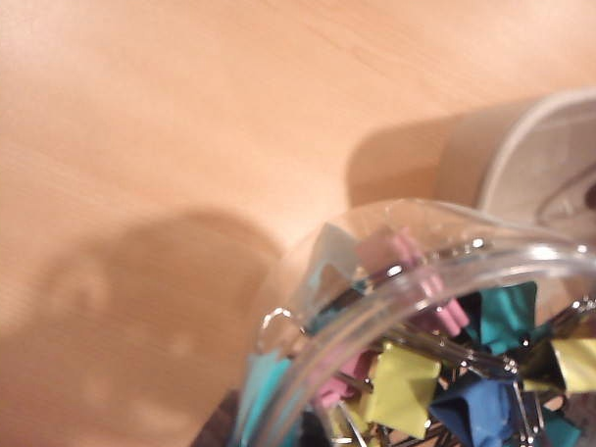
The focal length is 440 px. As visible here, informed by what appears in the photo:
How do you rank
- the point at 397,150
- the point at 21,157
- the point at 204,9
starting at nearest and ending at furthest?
the point at 21,157 < the point at 204,9 < the point at 397,150

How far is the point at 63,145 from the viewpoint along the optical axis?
21.4 centimetres

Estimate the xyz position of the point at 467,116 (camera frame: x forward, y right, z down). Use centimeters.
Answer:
(28.0, 10.6, -6.8)

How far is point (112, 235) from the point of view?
0.714 feet

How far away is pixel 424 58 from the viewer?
0.274m

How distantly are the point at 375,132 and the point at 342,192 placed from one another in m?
0.042

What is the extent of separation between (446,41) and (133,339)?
25.0 cm

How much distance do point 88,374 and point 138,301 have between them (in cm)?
4.0

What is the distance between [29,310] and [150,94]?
0.117 m

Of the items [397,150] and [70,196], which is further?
[397,150]

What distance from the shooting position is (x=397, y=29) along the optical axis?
270 mm

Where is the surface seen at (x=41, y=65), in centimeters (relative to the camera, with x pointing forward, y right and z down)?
(21.4, -12.1, -7.4)

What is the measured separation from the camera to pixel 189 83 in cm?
23.2

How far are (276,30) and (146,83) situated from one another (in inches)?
3.02

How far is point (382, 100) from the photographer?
0.264 m

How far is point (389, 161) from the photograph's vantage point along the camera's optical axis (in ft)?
0.862

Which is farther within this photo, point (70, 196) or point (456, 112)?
point (456, 112)

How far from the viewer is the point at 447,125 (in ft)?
0.905

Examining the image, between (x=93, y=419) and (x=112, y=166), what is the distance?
0.120m

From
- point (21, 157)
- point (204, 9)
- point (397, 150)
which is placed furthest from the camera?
point (397, 150)

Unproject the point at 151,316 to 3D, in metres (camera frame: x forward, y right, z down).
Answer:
(0.221, -0.072, 0.046)

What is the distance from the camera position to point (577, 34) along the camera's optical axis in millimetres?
311

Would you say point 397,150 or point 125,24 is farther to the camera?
point 397,150
